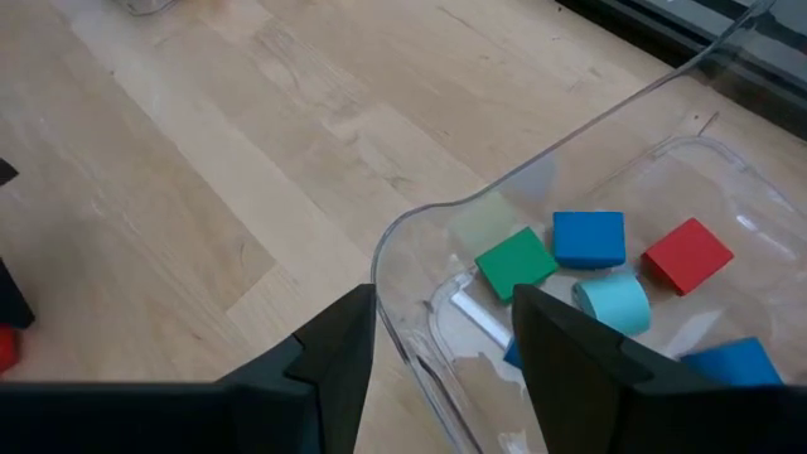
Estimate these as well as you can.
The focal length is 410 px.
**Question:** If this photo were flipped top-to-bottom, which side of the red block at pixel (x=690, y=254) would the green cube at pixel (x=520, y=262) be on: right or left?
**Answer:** left

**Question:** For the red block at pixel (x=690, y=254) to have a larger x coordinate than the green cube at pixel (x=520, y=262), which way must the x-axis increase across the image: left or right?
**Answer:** right

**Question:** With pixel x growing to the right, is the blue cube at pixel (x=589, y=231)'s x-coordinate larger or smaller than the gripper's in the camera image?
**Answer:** larger

